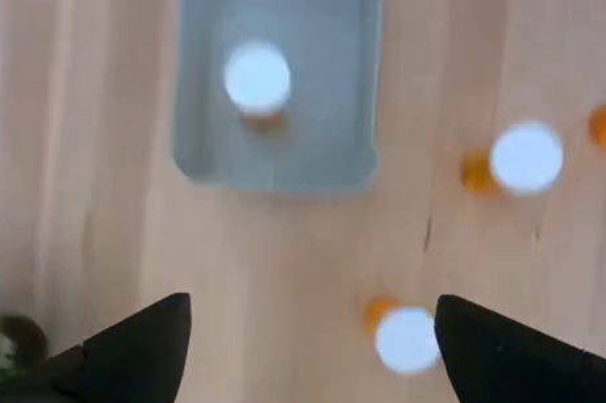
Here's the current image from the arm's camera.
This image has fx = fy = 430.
check: width of the white cap @ (527, 152) < 1.5 inches? Answer: No.
